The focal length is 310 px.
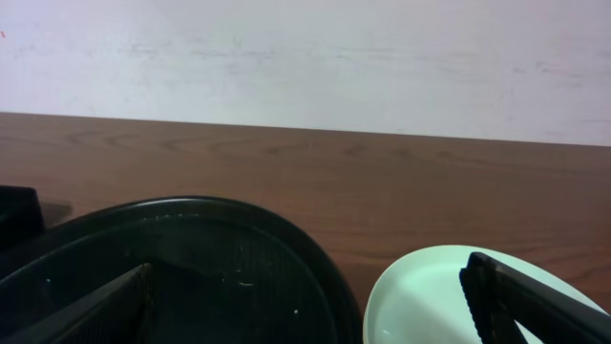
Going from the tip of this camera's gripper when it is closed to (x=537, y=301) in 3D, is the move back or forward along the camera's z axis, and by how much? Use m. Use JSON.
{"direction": "back", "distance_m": 0.029}

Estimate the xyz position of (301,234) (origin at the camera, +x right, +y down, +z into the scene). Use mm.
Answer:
(-2, 69, 334)

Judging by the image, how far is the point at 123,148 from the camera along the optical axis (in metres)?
0.543

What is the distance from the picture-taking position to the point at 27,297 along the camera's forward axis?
27.4 centimetres

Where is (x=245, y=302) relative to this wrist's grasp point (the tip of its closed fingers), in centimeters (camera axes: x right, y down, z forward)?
(-5.0, 8.2, 18.0)

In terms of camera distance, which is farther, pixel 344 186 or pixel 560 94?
pixel 560 94

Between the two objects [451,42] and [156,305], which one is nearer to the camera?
[156,305]

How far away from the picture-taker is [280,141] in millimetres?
567

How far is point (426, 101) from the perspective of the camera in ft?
1.870

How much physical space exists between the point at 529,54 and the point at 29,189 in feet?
2.453

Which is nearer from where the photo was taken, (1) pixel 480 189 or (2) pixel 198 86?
(1) pixel 480 189

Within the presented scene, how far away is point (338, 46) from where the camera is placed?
53.8 cm

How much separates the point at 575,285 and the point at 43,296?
50.0 cm

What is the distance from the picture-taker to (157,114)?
643mm

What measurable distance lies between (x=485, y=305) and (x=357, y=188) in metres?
0.363

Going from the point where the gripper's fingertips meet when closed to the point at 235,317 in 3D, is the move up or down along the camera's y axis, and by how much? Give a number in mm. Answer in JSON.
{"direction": "down", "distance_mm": 90}

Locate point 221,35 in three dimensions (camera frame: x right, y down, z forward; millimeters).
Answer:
(-146, -241, 551)

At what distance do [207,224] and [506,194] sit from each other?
40.5 cm

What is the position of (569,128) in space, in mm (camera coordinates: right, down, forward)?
(498, -79, 572)

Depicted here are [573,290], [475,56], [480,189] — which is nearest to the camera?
[573,290]

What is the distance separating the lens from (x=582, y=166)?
0.506 m

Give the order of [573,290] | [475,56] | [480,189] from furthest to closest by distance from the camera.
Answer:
[475,56] > [480,189] > [573,290]

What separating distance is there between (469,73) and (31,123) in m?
0.863

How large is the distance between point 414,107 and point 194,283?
0.478 m

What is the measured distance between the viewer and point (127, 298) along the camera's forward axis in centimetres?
8.3

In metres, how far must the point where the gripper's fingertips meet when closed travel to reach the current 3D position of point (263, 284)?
0.214

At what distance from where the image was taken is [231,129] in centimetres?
61.8
